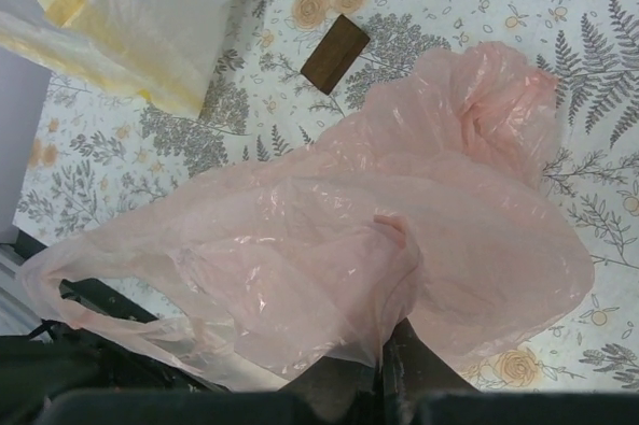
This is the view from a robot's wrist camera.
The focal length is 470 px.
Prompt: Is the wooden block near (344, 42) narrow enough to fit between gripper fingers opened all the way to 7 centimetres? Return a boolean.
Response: True

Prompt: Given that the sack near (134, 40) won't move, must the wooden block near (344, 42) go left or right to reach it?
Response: Left.

